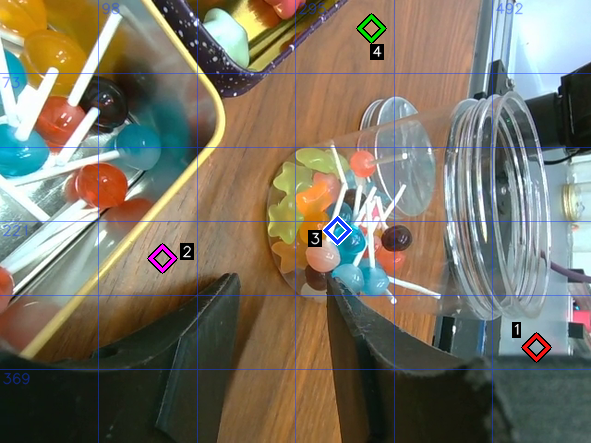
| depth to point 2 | 133 millimeters |
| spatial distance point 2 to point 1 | 569 millimeters |
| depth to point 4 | 256 millimeters |
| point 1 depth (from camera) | 512 millimeters |
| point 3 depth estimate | 161 millimeters |
